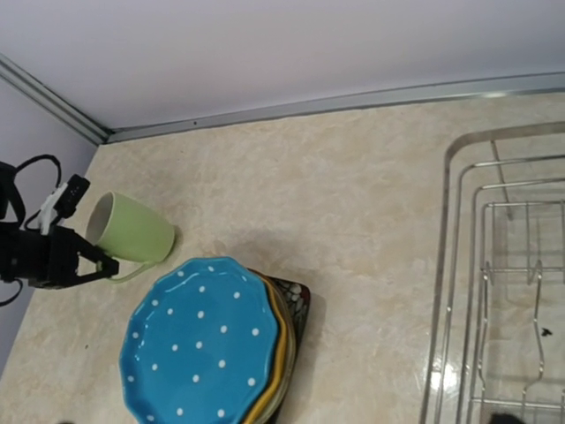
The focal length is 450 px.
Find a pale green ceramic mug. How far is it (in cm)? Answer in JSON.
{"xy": [130, 231], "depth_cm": 55.3}
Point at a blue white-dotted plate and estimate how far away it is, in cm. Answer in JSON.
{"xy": [200, 340], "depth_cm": 45.3}
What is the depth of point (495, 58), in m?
0.46
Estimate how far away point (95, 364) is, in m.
0.61
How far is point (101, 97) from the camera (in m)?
0.81
